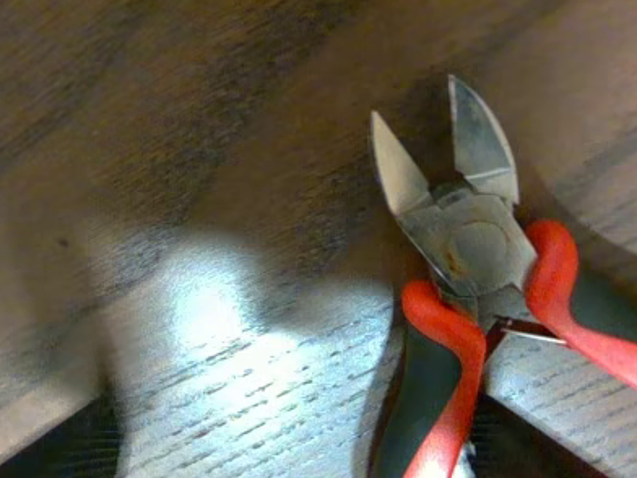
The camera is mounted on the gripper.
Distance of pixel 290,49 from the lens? About 0.069 metres
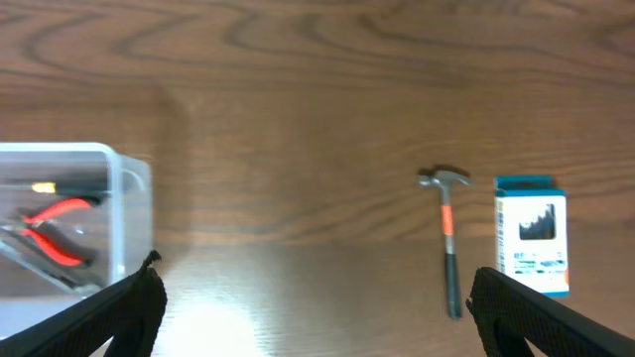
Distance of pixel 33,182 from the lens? About 0.381 metres
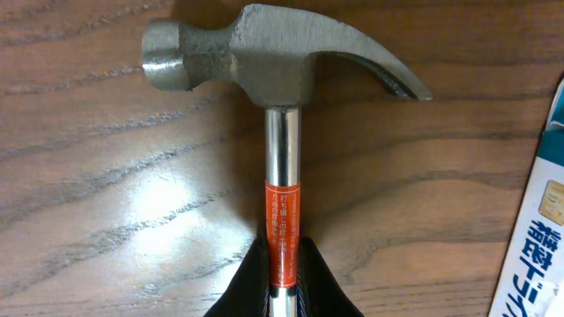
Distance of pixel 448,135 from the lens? About 0.086 metres
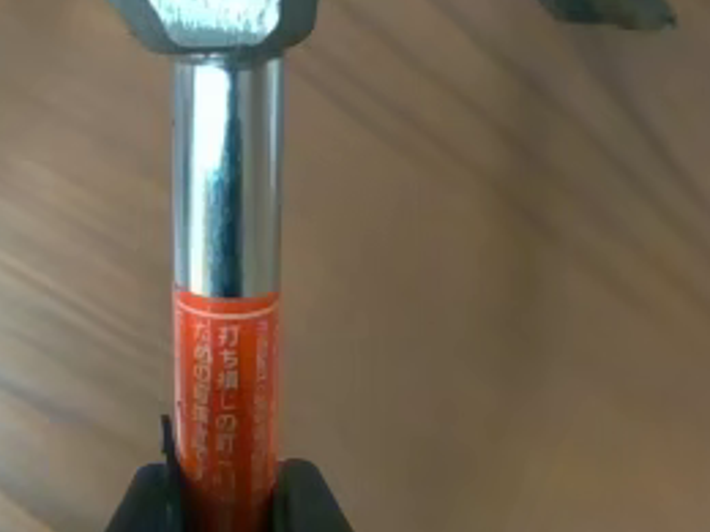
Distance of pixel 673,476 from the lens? About 0.363 metres
